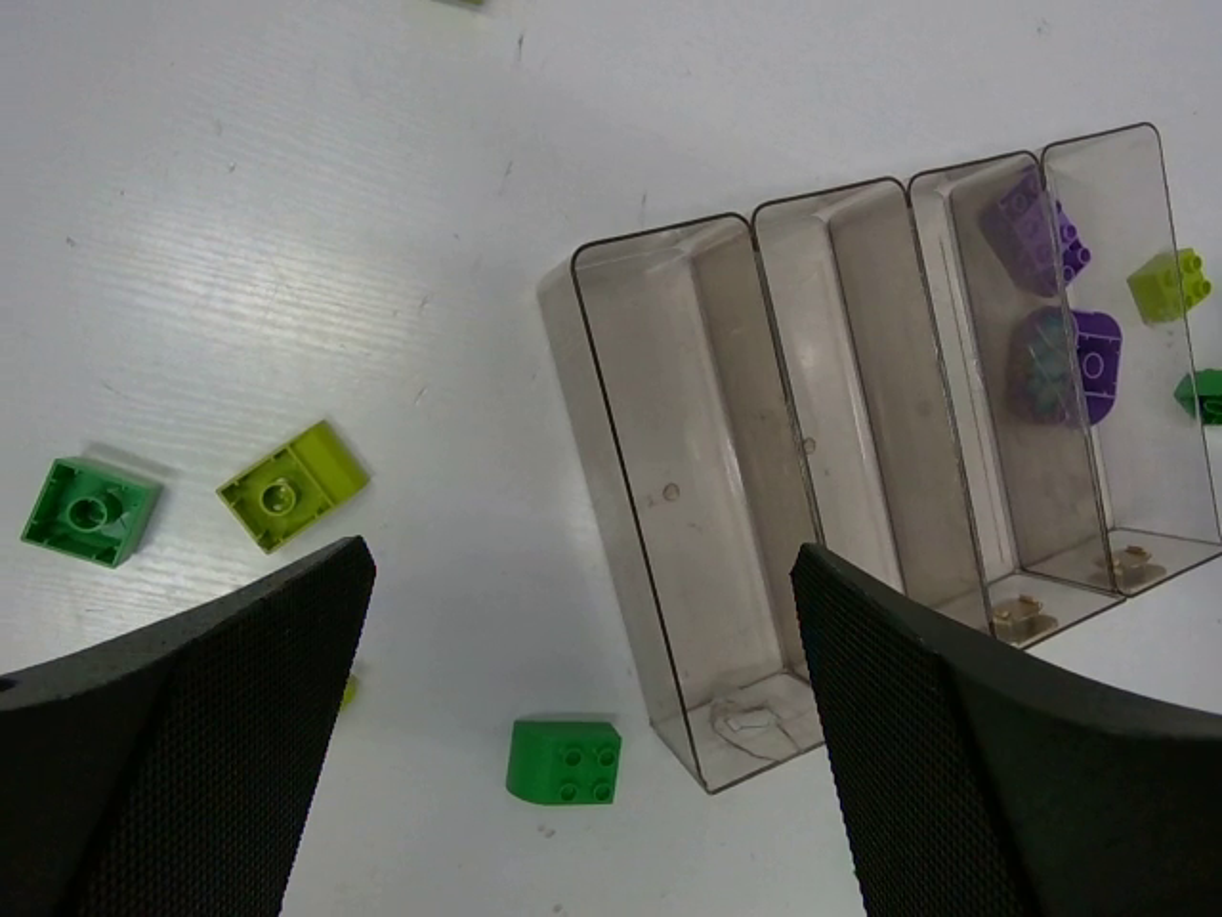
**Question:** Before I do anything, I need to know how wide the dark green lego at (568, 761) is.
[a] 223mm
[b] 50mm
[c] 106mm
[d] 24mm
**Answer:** b

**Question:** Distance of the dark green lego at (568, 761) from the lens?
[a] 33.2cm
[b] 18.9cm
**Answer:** a

